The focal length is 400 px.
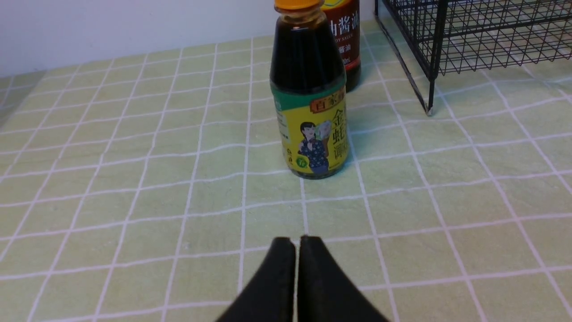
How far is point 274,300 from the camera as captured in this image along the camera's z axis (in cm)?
8.1

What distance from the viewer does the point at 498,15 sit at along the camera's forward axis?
50.3cm

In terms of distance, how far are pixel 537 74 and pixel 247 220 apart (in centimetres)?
33.2

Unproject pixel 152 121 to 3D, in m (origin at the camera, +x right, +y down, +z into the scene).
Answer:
(-0.147, -0.048, 0.441)

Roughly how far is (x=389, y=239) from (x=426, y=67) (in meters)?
0.17

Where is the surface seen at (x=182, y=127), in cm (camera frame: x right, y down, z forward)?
(-11.1, -4.0, 42.5)

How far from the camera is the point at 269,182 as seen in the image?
0.35 meters

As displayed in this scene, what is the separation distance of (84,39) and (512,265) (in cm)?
55.8

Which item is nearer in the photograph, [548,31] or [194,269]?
[194,269]

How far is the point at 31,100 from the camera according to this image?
51.1 cm

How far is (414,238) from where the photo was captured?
0.29m

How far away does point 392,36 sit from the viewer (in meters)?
0.51

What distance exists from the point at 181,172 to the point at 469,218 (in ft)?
0.81

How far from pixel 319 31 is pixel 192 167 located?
0.18m

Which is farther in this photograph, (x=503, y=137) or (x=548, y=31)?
(x=548, y=31)

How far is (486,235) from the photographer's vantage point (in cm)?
28.3

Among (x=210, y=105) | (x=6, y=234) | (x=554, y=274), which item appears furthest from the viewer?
(x=210, y=105)

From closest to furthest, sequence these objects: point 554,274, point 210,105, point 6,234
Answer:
point 554,274
point 6,234
point 210,105

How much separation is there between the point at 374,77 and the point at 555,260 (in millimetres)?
256

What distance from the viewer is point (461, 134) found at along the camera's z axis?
1.189 ft

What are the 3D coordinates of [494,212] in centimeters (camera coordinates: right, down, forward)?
(15.1, 3.4, 29.7)

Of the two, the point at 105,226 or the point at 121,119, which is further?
the point at 121,119

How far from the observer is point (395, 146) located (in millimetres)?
362
